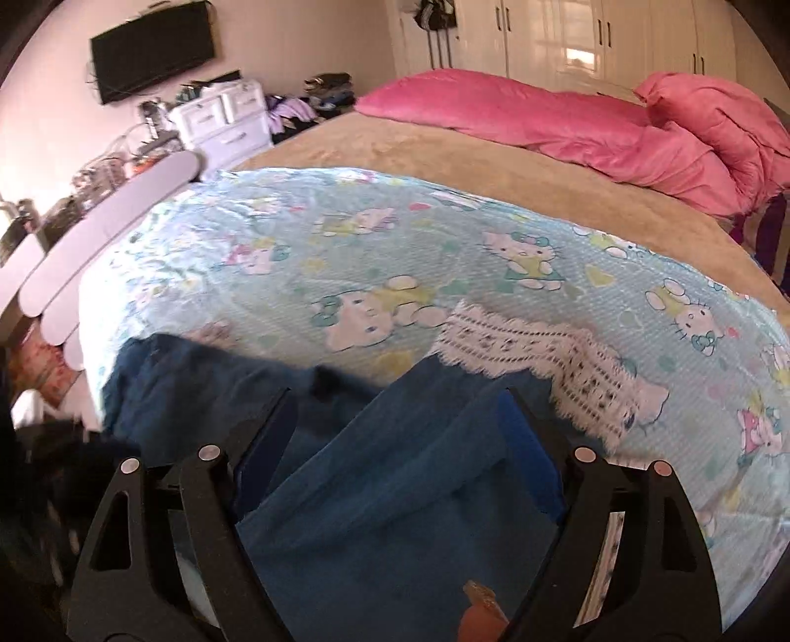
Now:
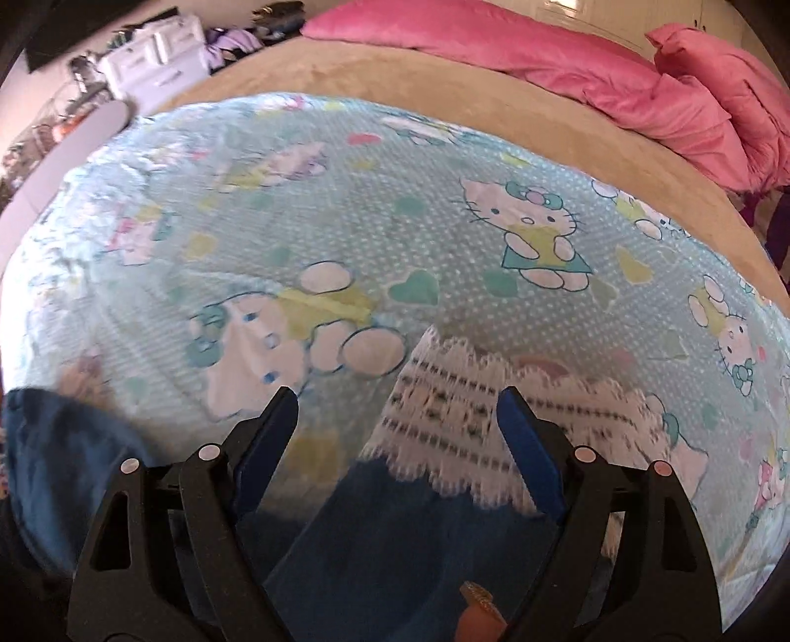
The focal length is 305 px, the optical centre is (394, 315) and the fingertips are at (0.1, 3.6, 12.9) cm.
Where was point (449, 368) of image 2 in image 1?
[471, 317]
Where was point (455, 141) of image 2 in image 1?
[480, 207]
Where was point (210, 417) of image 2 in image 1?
[329, 351]
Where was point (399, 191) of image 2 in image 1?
[444, 239]
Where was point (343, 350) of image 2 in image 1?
[413, 316]
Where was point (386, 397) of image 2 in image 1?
[438, 335]
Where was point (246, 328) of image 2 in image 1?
[354, 307]
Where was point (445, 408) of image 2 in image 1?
[469, 335]
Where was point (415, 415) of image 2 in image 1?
[454, 336]
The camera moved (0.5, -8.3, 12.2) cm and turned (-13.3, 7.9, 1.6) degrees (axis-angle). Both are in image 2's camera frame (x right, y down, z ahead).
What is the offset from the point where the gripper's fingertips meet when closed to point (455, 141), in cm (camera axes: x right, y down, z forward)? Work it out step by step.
In image 1: (480, 207)
Lens distortion: too large to triangulate
Estimated depth ≈ 26.0 cm
Right of the camera ≈ 6.0 cm
Down from the camera ≈ -17.1 cm
Offset = (right, down, depth) - fingertips = (6.0, -17.1, 26.0) - (0.1, 3.6, 12.9) = (5.9, -20.7, 13.1) cm
Is that point where the fingertips would close? no
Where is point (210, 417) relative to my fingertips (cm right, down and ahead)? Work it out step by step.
In image 1: (329, 351)
Lens distortion: too large to triangulate
Estimated depth ≈ 13.8 cm
Right of the camera ≈ -10.1 cm
Down from the camera ≈ 5.6 cm
Offset = (right, down, depth) - fingertips = (-10.1, 5.6, 13.8) - (0.1, 3.6, 12.9) = (-10.2, 2.0, 0.9) cm
Is that point where the fingertips would close? no
